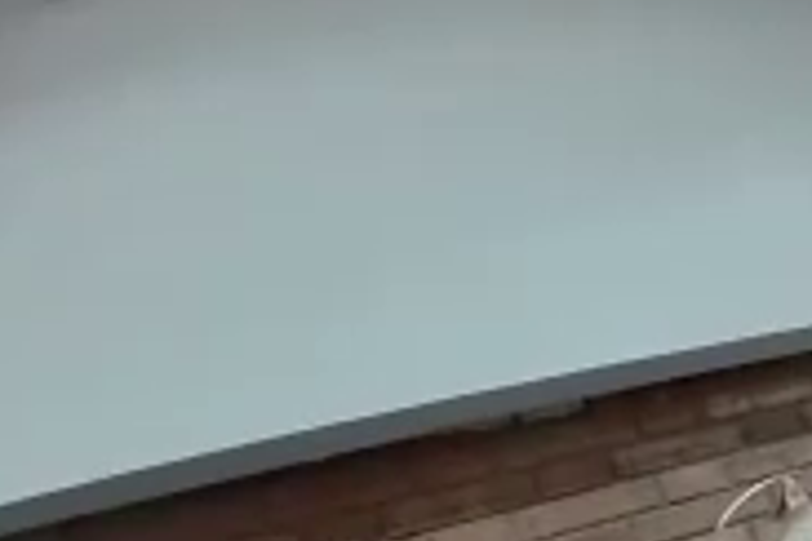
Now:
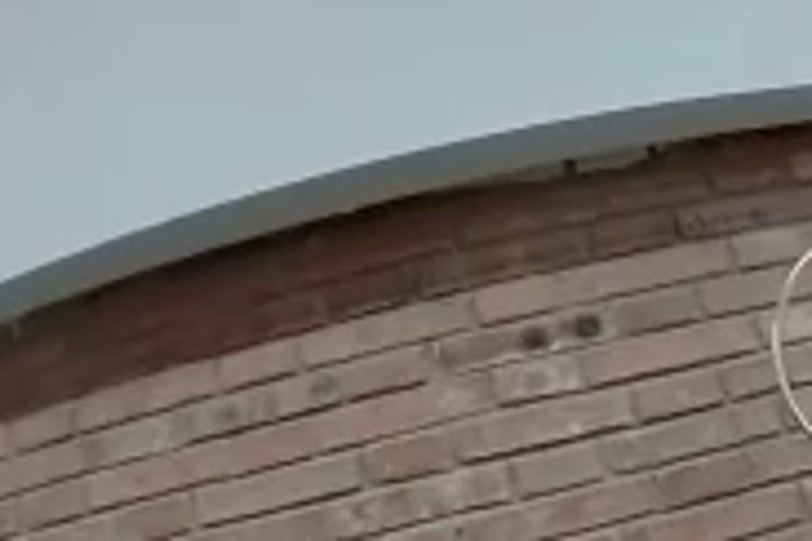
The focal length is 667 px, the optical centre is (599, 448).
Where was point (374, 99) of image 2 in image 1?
[344, 362]
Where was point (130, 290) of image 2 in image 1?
[103, 521]
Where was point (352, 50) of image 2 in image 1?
[322, 314]
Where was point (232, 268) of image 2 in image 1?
[204, 507]
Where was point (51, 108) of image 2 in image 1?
[31, 340]
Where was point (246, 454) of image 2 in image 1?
out of view
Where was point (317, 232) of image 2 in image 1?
[285, 476]
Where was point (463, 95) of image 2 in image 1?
[424, 361]
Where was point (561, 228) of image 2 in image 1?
[509, 473]
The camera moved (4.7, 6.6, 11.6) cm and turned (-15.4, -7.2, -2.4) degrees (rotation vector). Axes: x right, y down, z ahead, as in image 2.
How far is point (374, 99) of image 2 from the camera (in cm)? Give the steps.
Match in image 1: (344, 362)
Lens distortion: too large to triangulate
Depth by eye ≈ 78.6 cm
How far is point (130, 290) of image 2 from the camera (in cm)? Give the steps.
Match in image 1: (103, 521)
Lens distortion: too large to triangulate
Depth by eye ≈ 87.5 cm
